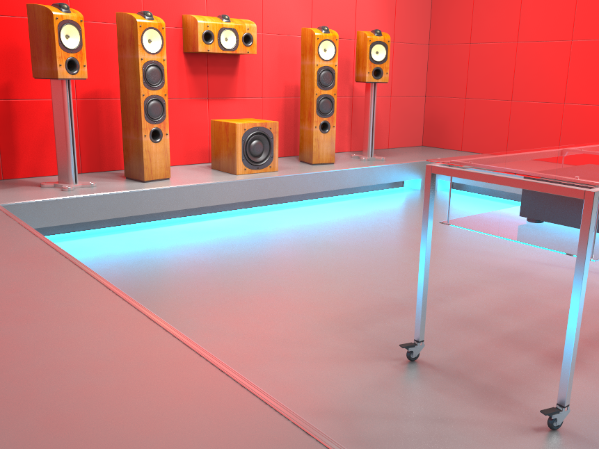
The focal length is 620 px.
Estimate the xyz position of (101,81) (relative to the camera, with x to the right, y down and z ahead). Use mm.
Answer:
(-1349, -972, 4228)

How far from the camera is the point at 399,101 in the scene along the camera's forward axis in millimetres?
6030

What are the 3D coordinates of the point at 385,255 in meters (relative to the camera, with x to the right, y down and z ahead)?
(0.46, 0.17, 3.34)

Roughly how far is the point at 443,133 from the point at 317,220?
2.56 metres

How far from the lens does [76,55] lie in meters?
3.58

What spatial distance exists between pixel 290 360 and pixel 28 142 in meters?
2.77

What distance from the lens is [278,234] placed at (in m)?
3.74

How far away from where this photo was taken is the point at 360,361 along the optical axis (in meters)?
2.09

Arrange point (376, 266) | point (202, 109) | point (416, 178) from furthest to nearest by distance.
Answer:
point (416, 178), point (202, 109), point (376, 266)

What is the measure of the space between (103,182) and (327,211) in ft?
4.99

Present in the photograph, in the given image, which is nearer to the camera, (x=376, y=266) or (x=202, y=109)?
(x=376, y=266)

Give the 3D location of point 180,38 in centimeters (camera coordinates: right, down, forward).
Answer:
(-86, -135, 452)

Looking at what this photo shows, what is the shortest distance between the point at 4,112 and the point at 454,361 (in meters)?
3.20

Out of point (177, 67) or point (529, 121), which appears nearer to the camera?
point (177, 67)

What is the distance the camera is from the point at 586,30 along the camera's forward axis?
487 cm

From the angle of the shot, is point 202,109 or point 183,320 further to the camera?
point 202,109

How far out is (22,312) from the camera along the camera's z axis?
71.6 inches

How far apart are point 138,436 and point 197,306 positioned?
1.37m

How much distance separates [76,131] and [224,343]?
8.37 feet

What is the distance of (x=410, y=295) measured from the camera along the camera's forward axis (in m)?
2.73

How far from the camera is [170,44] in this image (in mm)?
4479

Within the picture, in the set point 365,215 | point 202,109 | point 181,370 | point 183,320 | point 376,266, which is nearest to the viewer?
point 181,370

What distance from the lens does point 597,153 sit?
2.19 meters
